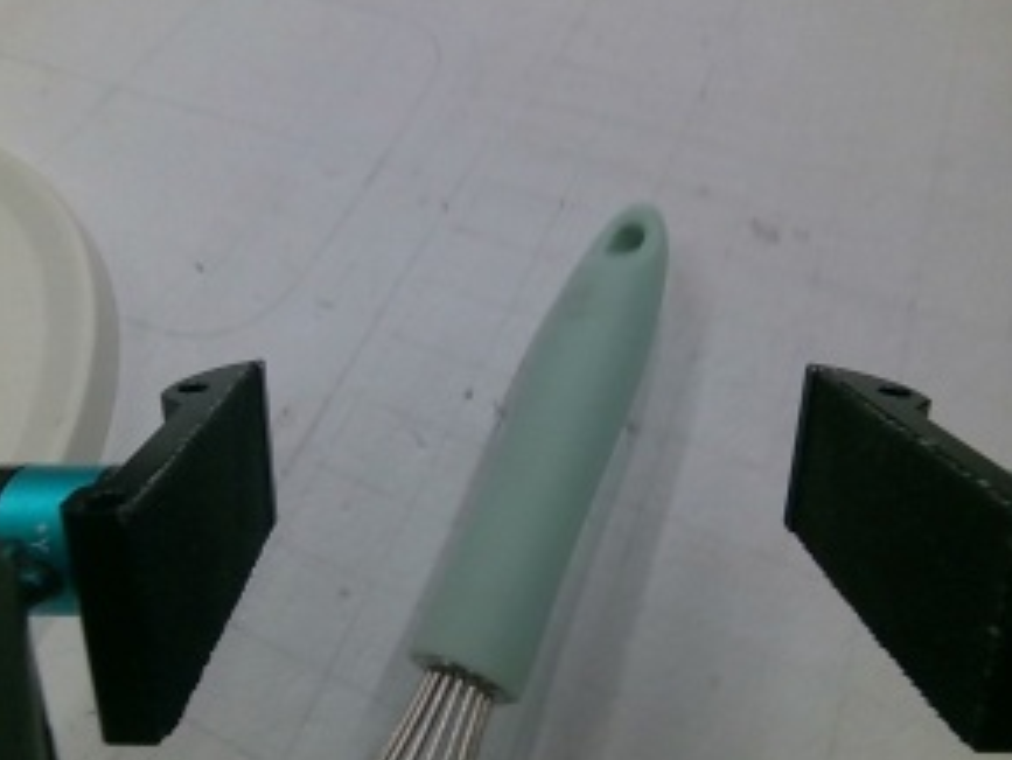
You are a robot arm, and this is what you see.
What's the minimum gripper opening that fits around the pale green handle at 544,467? In mm, please.
=> 24
What's the distance to the pale green handle at 544,467 from the camera position? In mm, please.
=> 152
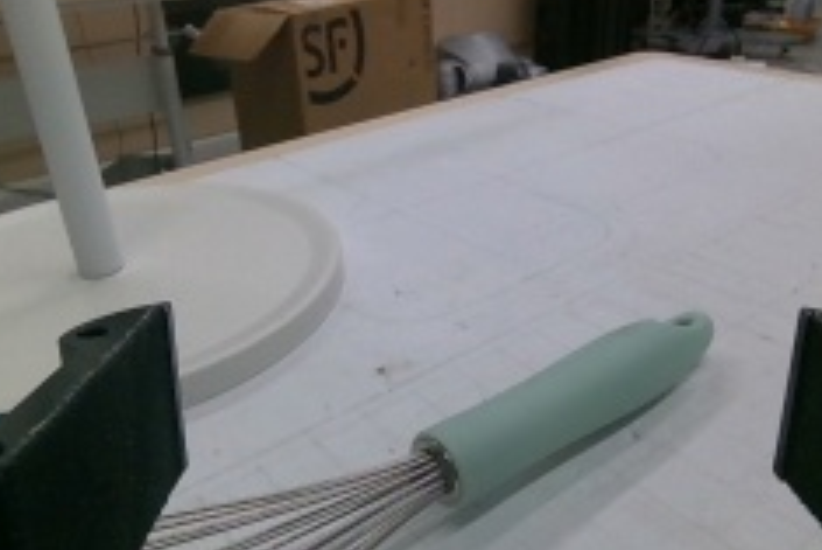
What's the distance to the pale green handle at 613,376 from the camera position? In mm, please.
=> 229
